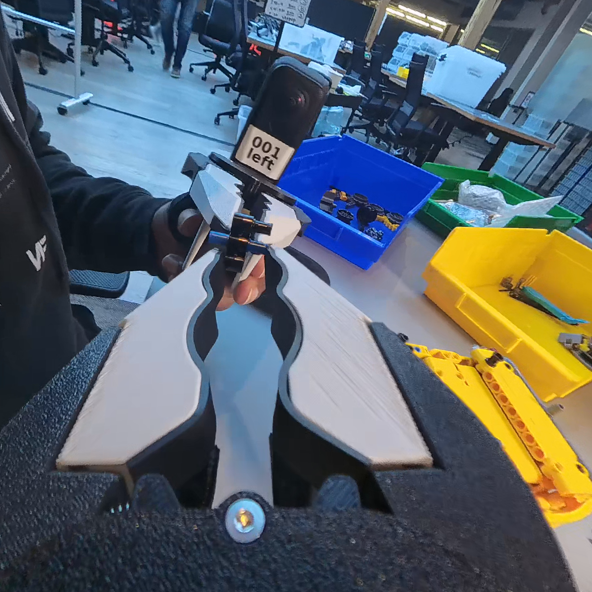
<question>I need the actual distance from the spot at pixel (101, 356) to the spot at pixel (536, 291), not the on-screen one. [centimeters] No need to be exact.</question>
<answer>Approximately 72 centimeters.</answer>
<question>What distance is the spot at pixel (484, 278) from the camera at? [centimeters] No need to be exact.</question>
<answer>Looks like 63 centimeters.</answer>
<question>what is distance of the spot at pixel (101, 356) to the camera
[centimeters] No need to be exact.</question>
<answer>Around 8 centimeters.</answer>
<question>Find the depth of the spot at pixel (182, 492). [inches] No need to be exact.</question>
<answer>Around 9 inches.</answer>
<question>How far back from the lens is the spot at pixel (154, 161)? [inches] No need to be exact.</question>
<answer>I'd estimate 89 inches.</answer>
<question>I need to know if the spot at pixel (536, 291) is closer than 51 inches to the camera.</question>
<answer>yes</answer>
